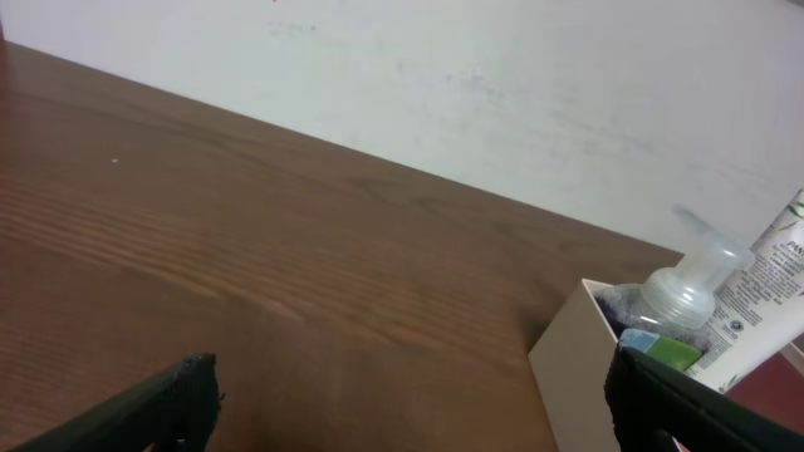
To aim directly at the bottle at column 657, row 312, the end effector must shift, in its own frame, down.
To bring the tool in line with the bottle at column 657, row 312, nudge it right.
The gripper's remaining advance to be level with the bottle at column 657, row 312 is 15 cm.
